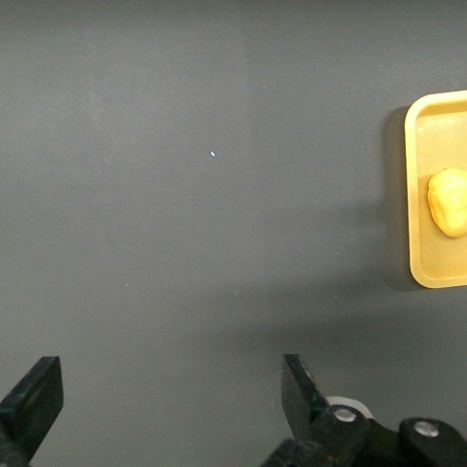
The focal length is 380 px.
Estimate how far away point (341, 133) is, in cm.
52.8
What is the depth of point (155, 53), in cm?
51.6
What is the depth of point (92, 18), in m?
0.510
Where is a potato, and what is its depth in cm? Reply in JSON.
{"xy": [453, 201], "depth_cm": 48.9}
